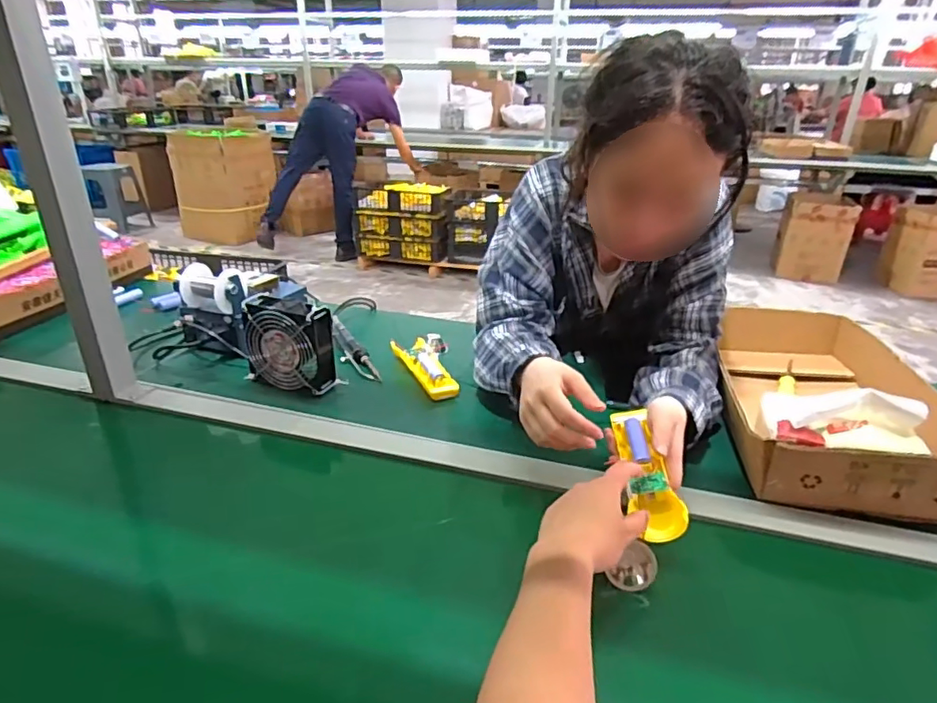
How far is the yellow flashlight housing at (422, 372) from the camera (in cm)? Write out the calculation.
Endpoints: (392, 340), (441, 401)
Real size ≈ 11.8 cm
Apparent size = sqrt((441 - 392)^2 + (401 - 340)^2) = 78 px
Focal length ≈ 560 px
Depth = focal length * real size / apparent size = 560 * 11.8 / 78 = 84.7 cm
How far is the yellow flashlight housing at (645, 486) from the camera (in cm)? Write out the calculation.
Endpoints: (616, 412), (670, 541)
Real size ≈ 14.3 cm
Apparent size = sqrt((670 - 616)^2 + (541 - 412)^2) = 140 px
Depth = focal length * real size / apparent size = 560 * 14.3 / 140 = 57.2 cm
